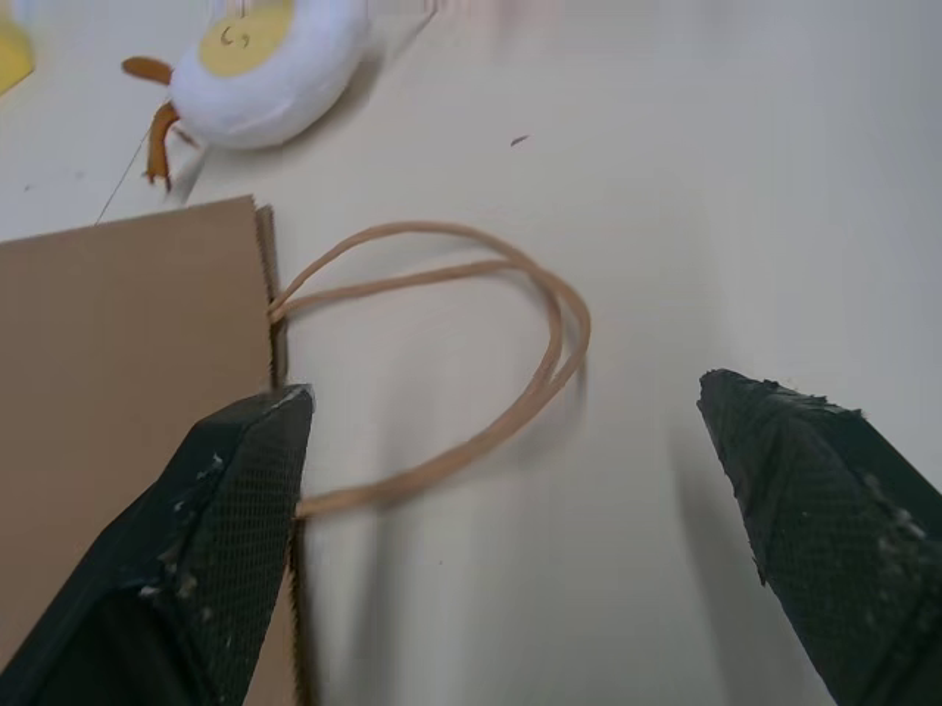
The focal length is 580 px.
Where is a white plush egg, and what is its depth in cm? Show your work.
Location: (267, 72)
Endpoints: (171, 93), (361, 58)
Apparent size = √((361 - 171)² + (93 - 58)²) = 193 px
True size ≈ 8.0 cm
Distance from the camera = focal length · true size / apparent size = 580 · 8.0 / 193 = 24.0 cm
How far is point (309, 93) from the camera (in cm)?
23.5
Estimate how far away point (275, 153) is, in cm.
25.7
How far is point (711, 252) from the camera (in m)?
0.17
